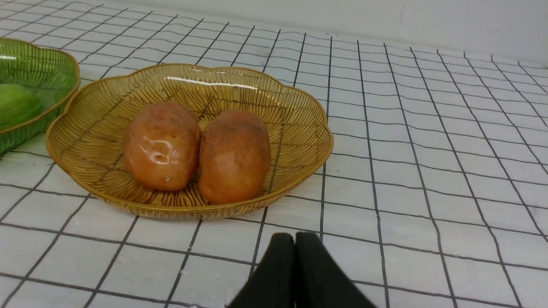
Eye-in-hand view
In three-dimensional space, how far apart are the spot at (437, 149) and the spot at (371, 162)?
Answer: 9.0 centimetres
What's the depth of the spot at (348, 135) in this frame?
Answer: 44.3 centimetres
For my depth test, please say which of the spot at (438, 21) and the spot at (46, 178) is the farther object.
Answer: the spot at (438, 21)
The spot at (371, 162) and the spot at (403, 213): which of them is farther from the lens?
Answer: the spot at (371, 162)
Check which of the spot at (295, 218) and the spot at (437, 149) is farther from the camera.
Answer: the spot at (437, 149)
